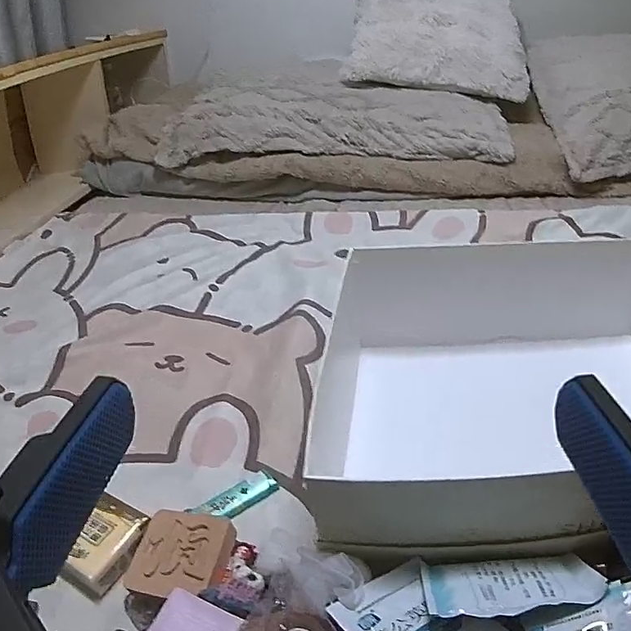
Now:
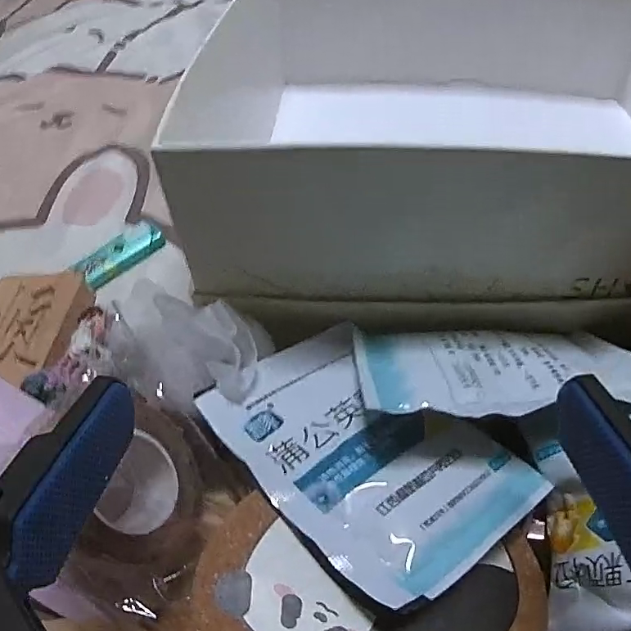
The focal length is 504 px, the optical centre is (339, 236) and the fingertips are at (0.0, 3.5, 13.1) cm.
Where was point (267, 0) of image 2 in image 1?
[350, 294]
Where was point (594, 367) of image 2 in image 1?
[569, 581]
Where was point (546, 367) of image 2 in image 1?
[537, 584]
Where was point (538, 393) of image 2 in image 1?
[529, 600]
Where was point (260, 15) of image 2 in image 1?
[346, 311]
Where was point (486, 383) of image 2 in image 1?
[499, 596]
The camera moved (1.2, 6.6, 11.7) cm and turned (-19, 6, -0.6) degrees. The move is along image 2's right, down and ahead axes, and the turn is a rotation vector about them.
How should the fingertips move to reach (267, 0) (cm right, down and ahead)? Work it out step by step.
In image 1: (350, 294)
Lens distortion: too large to triangulate
Depth by eye: about 31.1 cm
Right of the camera: about -4.9 cm
Down from the camera: about -15.9 cm
Offset = (right, down, depth) - fingertips = (-4.9, -15.9, 31.1) - (0.0, 3.5, 13.1) = (-4.9, -19.4, 18.0) cm
Between the fingers? no
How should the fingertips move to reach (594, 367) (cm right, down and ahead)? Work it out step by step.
In image 1: (569, 581)
Lens distortion: too large to triangulate
Depth by eye: about 14.8 cm
Right of the camera: about 8.5 cm
Down from the camera: about 4.3 cm
Offset = (right, down, depth) - fingertips = (8.5, 4.3, 14.8) - (0.0, 3.5, 13.1) = (8.5, 0.8, 1.7) cm
Between the fingers? no
